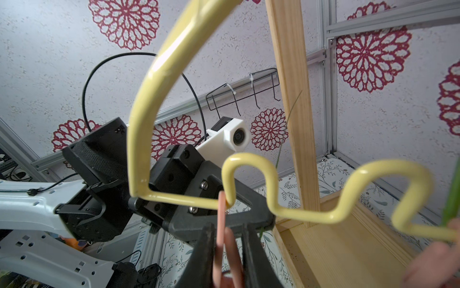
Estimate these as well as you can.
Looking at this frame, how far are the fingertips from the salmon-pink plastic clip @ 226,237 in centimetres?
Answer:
1.2 cm
